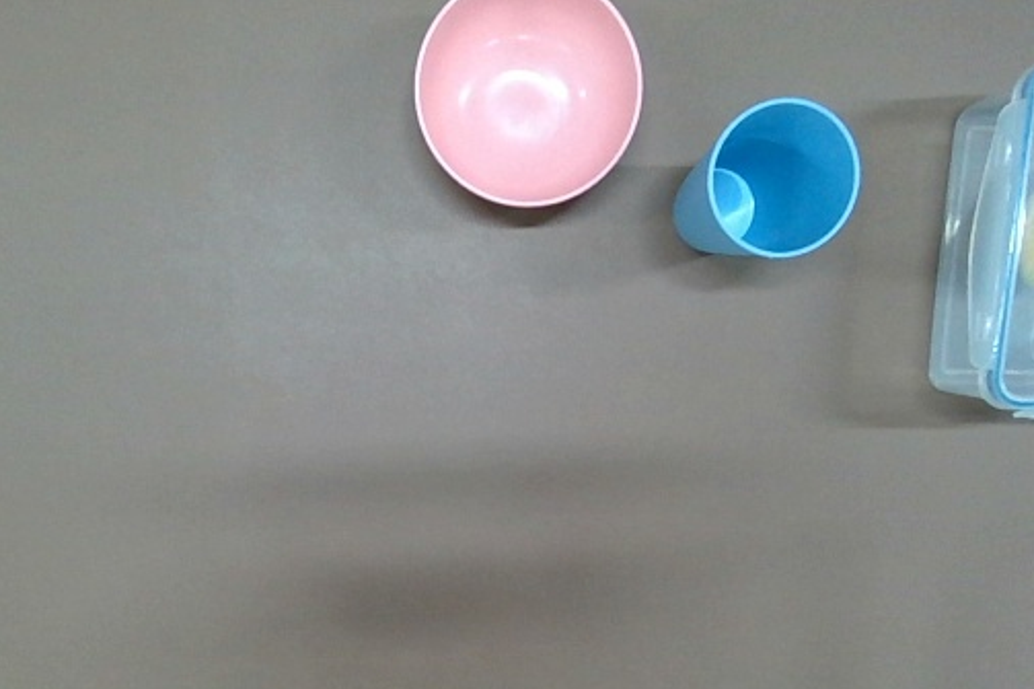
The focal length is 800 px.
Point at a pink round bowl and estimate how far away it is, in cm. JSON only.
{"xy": [529, 62], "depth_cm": 49.8}
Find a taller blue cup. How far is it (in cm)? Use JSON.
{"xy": [776, 190], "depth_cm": 49.8}
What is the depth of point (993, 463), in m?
0.559
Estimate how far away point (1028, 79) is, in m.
0.456
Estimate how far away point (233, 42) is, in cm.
51.2
